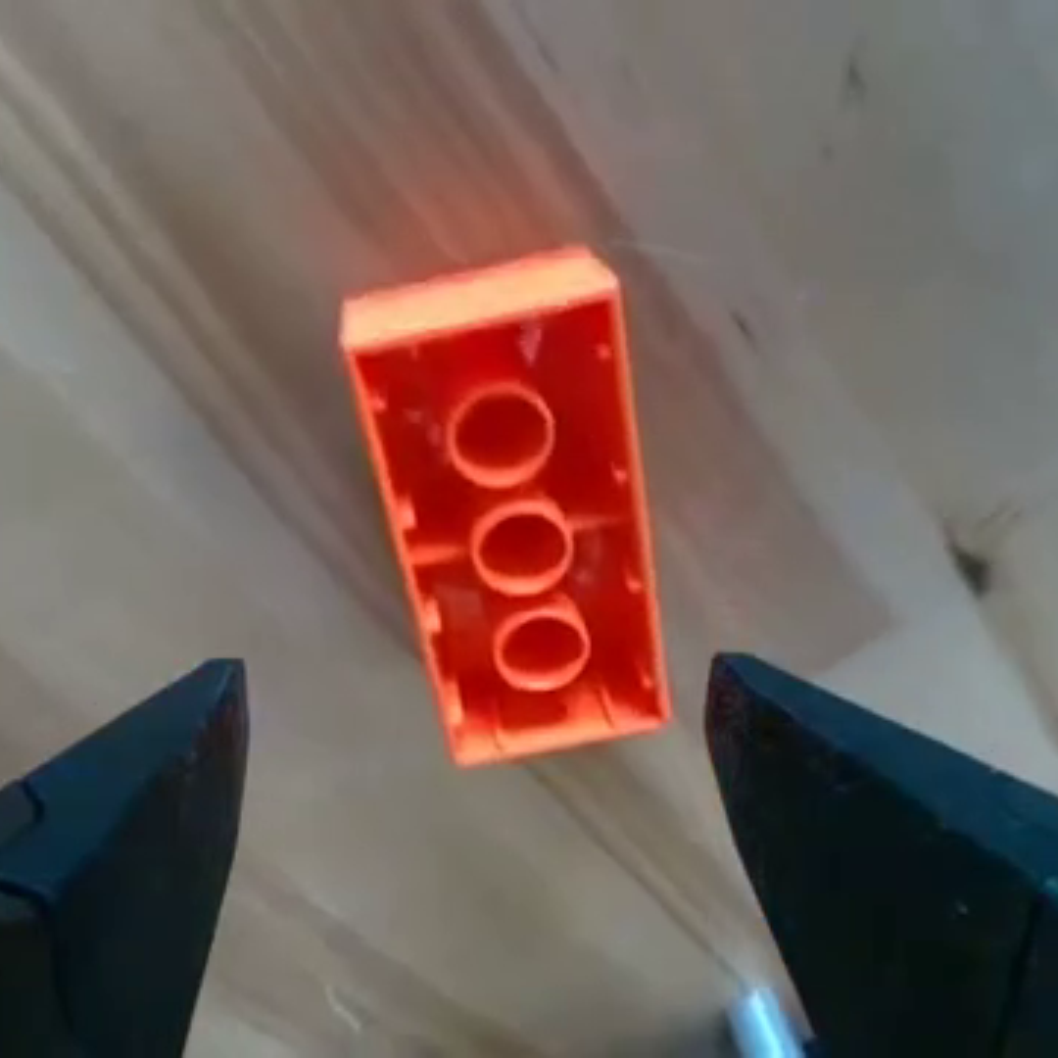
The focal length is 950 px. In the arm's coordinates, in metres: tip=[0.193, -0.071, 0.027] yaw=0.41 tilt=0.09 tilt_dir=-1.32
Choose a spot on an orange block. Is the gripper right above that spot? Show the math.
Orange block: at (551, 677)
Spot straight below the gripper: (475, 596)
Error right in the image: about 0.011 m
Error up in the image: about -0.012 m
Image right, in the arm's axes = (cos(yaw), sin(yaw)) = (cos(0.41), sin(0.41)) = (0.917, 0.399)
Image up, in the arm's axes = (-sin(yaw), cos(yaw)) = (-0.399, 0.917)
Move = error right * image right + error up * image up = 0.011 * (0.917, 0.399) + (-0.012) * (-0.399, 0.917) = (0.015, -0.007) m
Target = tip + move = (0.193, -0.071) + (0.015, -0.007) = (0.208, -0.078) m
Length of the move = sqrt(0.015^2 + (-0.007)^2) = 0.017 m
Lined up (within 0.02 m)? 0.017 < 0.02, so yes
